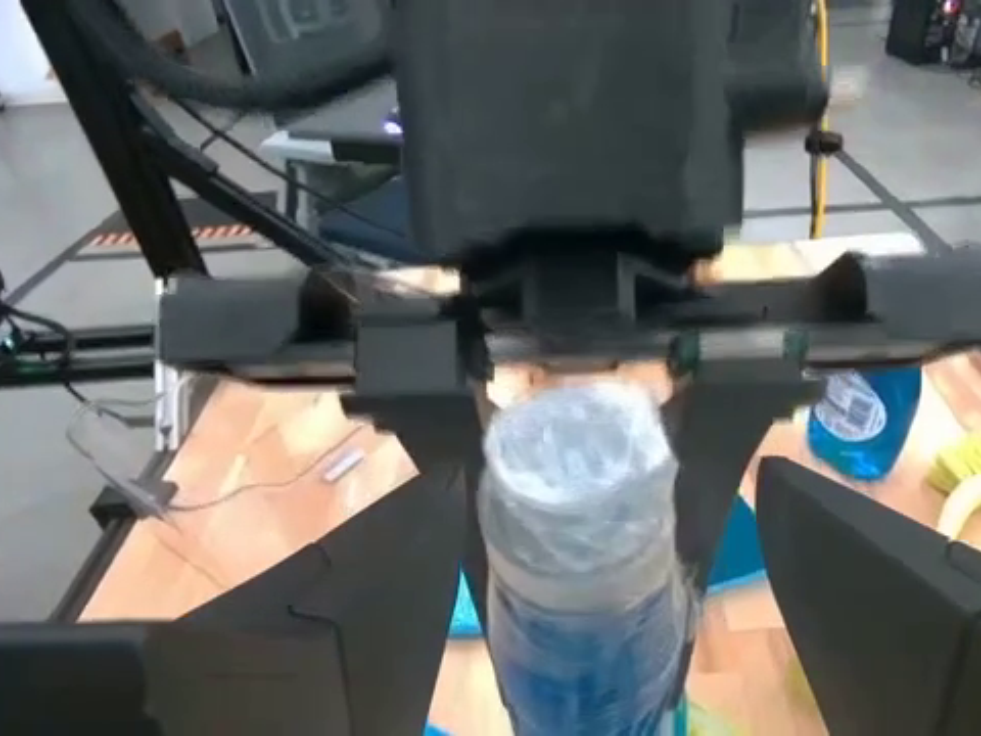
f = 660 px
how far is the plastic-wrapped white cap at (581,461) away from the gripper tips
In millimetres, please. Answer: That's about 15 mm.
